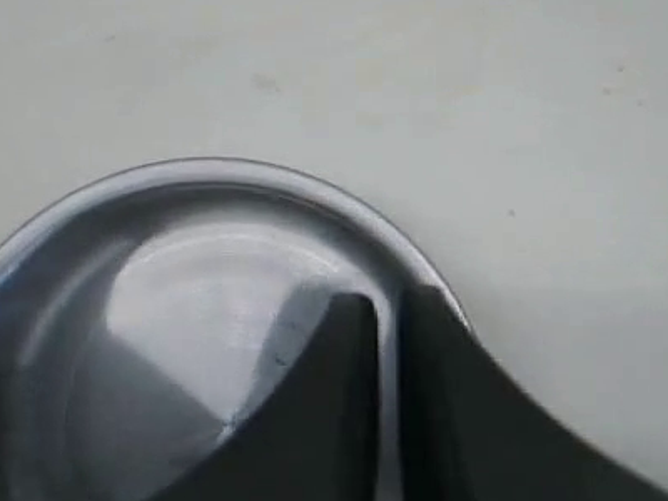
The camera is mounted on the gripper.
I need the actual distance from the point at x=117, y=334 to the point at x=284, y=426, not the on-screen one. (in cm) My estimate is 23 cm.
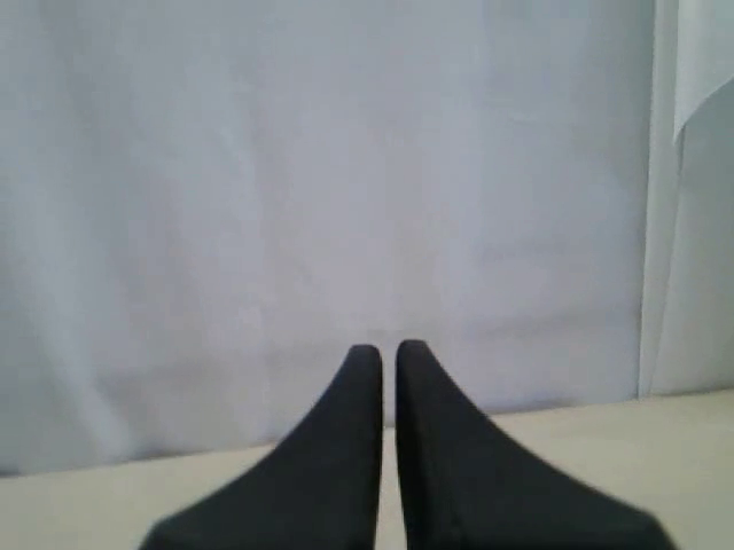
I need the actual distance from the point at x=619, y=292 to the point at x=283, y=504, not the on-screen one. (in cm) My estimate is 71 cm.
